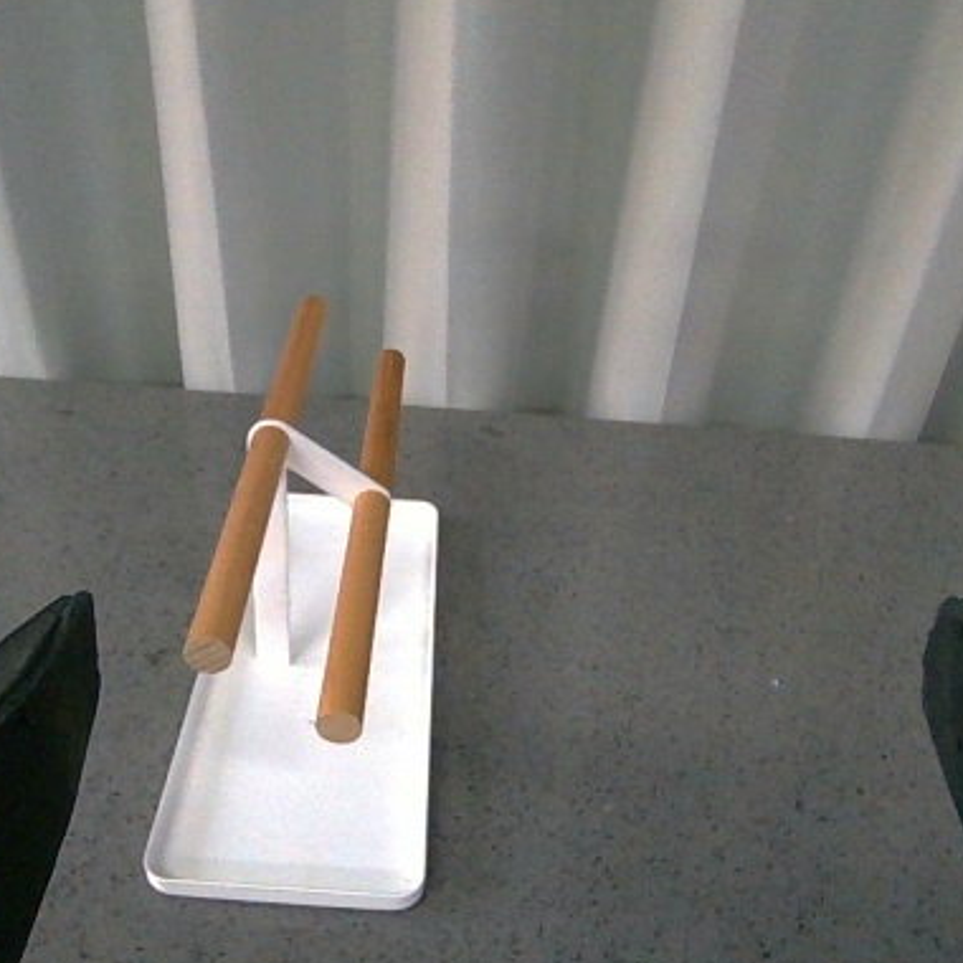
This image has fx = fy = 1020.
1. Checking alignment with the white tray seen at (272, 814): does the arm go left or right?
Left
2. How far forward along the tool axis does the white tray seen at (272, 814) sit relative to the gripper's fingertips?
~19.3 cm
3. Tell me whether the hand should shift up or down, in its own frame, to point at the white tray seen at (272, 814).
Down
